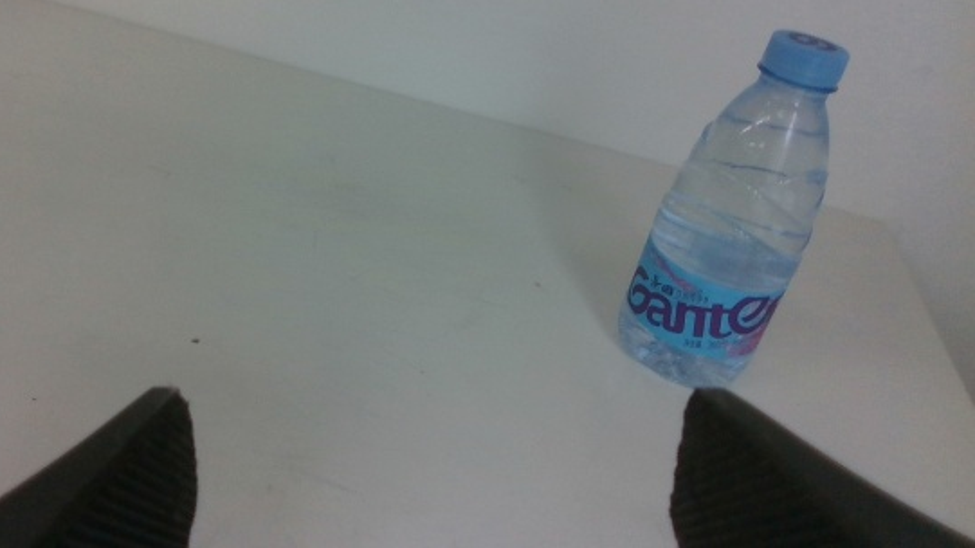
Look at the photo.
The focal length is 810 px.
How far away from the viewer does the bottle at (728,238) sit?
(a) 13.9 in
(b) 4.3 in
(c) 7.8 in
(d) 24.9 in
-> a
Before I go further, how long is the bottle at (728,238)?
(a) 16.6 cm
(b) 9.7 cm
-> a
